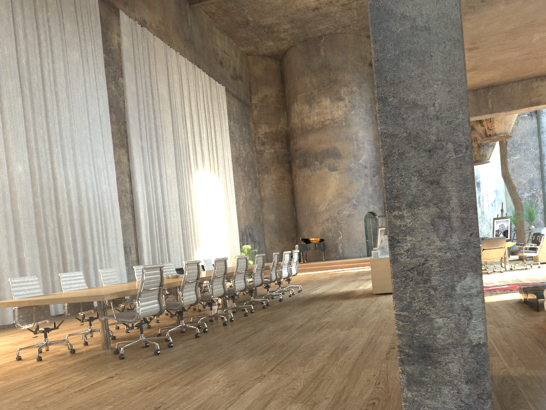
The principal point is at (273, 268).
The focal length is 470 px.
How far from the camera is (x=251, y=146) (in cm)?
2451

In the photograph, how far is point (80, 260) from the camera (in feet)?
38.3

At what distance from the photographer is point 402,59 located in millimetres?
2406

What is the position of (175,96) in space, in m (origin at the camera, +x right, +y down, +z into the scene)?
(-3.50, -6.16, 16.79)

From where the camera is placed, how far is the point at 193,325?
6508 mm

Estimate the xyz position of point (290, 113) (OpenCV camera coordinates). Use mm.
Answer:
(958, -8303, 25131)

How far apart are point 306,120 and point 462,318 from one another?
23109mm

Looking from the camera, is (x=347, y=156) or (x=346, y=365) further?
(x=347, y=156)

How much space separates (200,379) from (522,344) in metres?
2.88

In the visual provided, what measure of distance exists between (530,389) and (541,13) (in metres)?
5.62

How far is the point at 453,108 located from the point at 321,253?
72.1ft

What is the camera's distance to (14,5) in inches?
404

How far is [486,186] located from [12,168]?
1972cm

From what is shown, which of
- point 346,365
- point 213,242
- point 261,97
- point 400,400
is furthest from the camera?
point 261,97

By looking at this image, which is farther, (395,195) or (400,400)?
(400,400)

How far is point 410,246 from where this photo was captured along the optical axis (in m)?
2.45

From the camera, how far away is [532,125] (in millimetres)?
14640

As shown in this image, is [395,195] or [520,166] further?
[520,166]

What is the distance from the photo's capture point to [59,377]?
4657mm

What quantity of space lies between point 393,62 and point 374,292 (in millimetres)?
7104

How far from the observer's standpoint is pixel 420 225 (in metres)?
2.43

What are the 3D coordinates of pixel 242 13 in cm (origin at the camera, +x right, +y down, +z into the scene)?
(-132, -1116, 2055)

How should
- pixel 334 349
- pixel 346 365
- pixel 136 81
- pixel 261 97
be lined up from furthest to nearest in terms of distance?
pixel 261 97 → pixel 136 81 → pixel 334 349 → pixel 346 365
